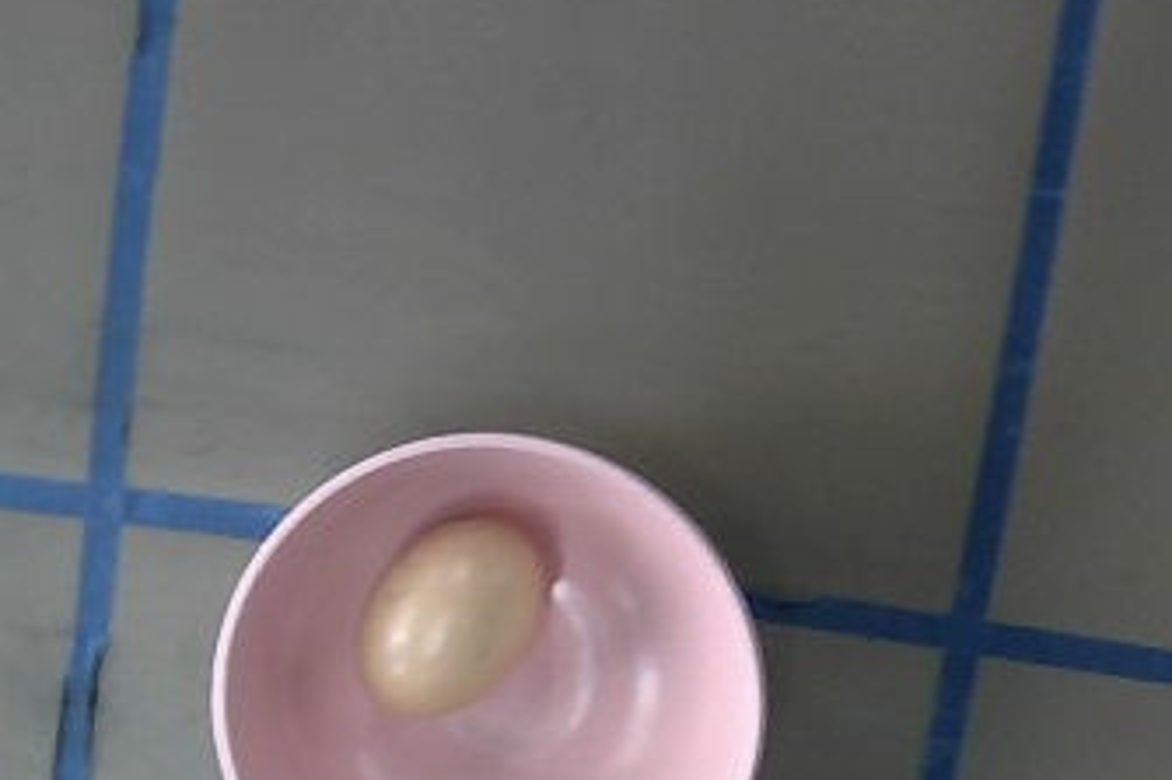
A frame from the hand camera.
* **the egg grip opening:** 2.3 inches
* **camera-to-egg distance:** 16.8 inches
